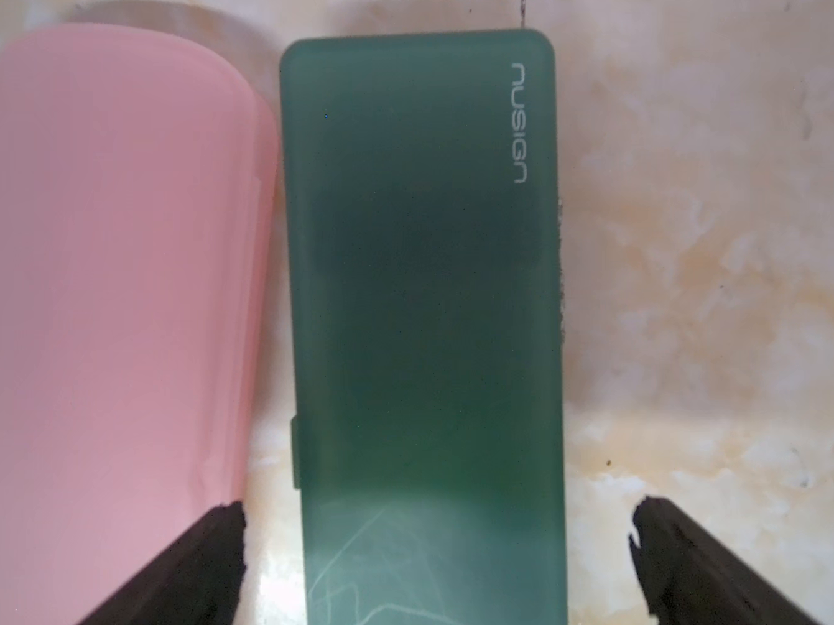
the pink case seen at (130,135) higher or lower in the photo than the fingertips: higher
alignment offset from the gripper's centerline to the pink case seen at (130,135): left: 9.0 centimeters, then up: 7.4 centimeters
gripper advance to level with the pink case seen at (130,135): 6.0 centimeters
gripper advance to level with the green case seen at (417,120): 5.2 centimeters
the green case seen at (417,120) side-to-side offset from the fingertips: left: 1.0 centimeters
